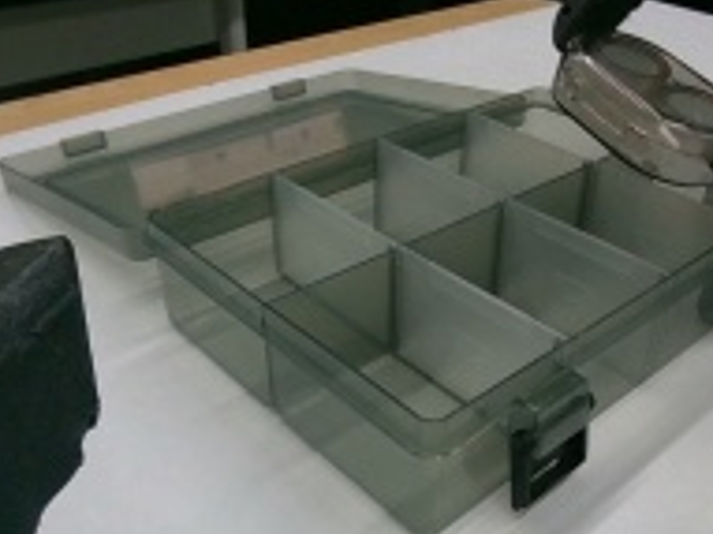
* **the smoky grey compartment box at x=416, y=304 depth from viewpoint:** 24.4 cm
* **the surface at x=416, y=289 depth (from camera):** 24.1 cm
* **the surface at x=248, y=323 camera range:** 21.9 cm
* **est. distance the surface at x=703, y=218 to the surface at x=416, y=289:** 10.4 cm
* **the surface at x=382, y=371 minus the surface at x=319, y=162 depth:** -3.9 cm
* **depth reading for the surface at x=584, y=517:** 20.4 cm
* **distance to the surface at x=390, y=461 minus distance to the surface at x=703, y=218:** -6.7 cm
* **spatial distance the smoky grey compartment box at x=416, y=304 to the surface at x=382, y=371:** 2.7 cm
